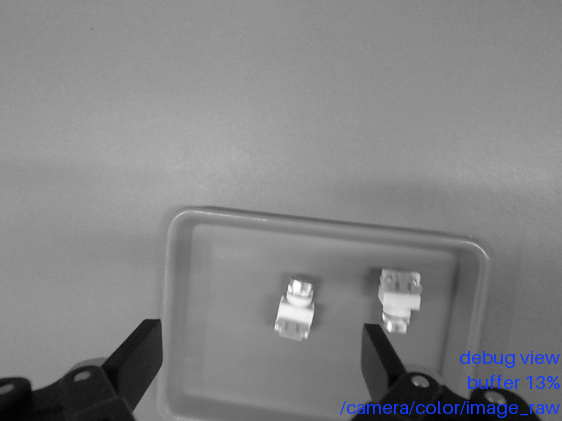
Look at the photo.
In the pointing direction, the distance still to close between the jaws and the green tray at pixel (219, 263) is twenty-two centimetres.
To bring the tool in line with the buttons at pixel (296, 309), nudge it right.
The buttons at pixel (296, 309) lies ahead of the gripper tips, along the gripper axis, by nineteen centimetres.
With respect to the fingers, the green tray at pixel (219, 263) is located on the left.
